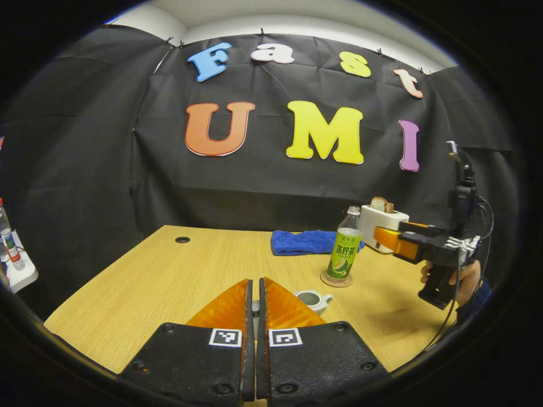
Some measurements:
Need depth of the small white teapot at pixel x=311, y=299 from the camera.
Its depth is about 25.9 centimeters.
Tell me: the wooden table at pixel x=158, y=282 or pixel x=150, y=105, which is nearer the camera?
The wooden table at pixel x=158, y=282 is in front.
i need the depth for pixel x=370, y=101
65.5 centimeters.
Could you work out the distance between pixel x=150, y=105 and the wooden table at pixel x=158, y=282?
Just about 85.1 centimeters.
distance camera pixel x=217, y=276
Depth: 38.2 centimeters.
